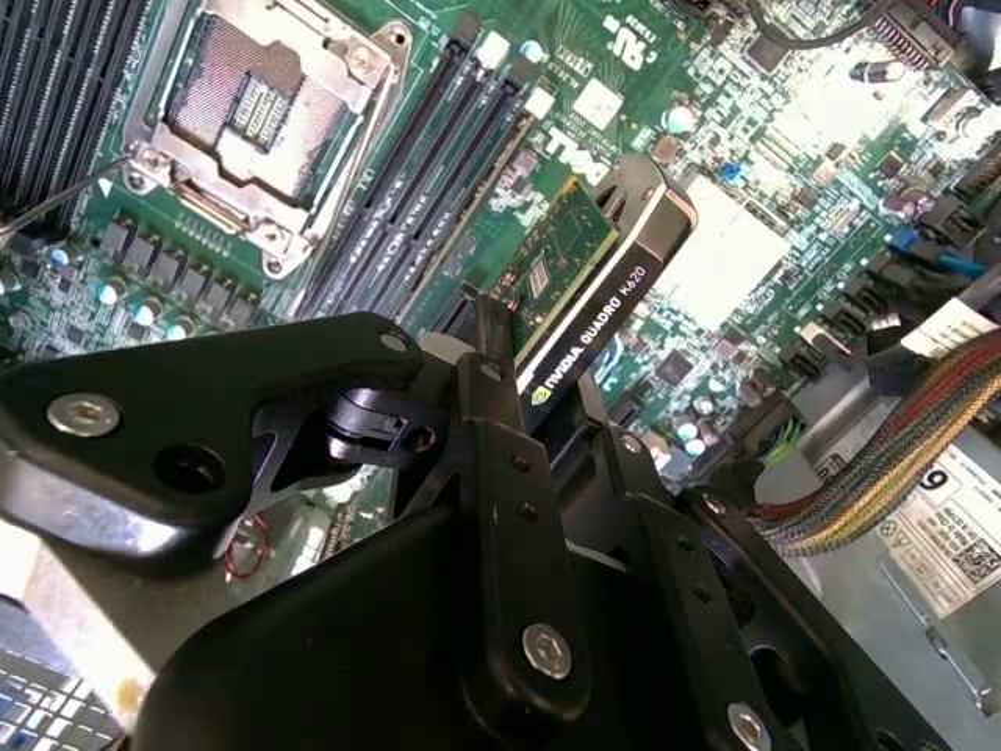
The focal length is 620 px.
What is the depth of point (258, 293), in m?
0.242
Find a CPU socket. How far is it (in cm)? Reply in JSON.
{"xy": [258, 116], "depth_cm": 21.1}
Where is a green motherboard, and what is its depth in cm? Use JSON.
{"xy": [790, 152], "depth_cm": 21.4}
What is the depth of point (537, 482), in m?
0.090
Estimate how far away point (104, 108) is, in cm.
21.3
